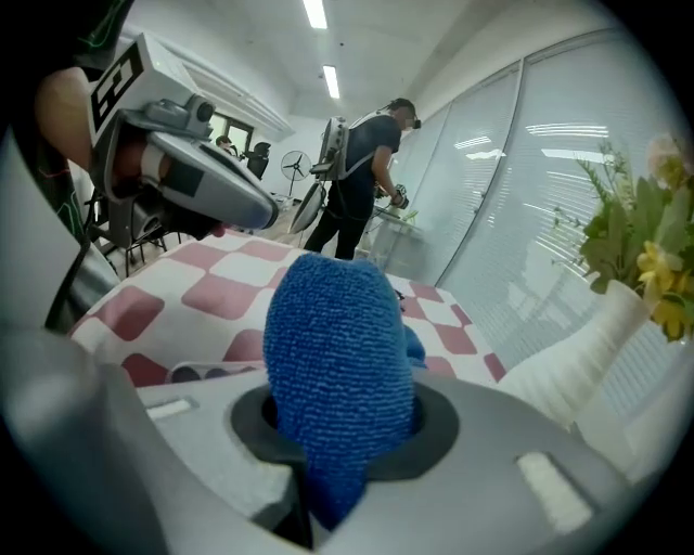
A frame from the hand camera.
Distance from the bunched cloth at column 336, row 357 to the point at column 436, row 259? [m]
1.22

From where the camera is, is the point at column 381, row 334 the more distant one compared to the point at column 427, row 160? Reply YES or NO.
NO

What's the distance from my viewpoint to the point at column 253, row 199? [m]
0.09

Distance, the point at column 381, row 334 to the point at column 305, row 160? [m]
4.10

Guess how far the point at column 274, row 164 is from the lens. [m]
3.16

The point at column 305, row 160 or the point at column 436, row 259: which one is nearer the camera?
point at column 436, row 259

